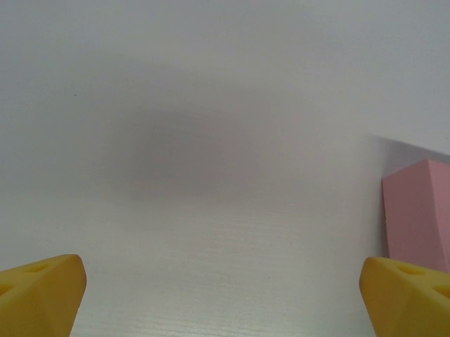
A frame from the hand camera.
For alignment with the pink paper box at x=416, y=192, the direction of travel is right.
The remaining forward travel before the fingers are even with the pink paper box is 97 mm.
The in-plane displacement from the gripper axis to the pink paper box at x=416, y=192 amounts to 132 mm to the right and 27 mm down.
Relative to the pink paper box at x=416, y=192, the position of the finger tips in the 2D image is lower.
